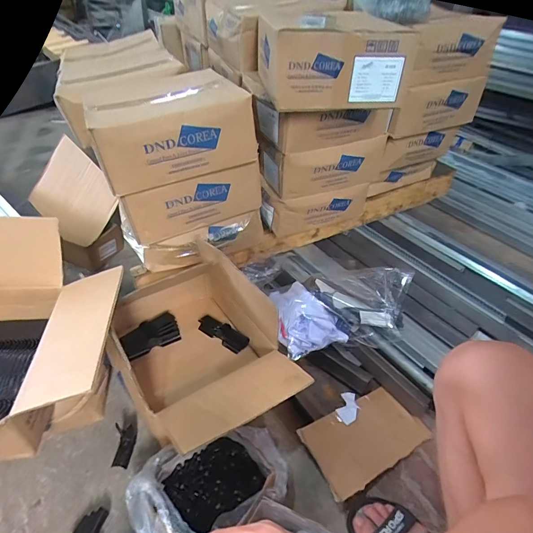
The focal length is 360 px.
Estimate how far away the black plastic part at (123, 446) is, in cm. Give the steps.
Edge pixels: (130, 423), (125, 469)
Actual size ~ 9.3 cm
Apparent size = sqrt((130 - 125)**2 + (469 - 423)**2) = 46 px
Distance from the camera = focal length * actual size / apparent size = 360 * 9.3 / 46 = 72.8 cm
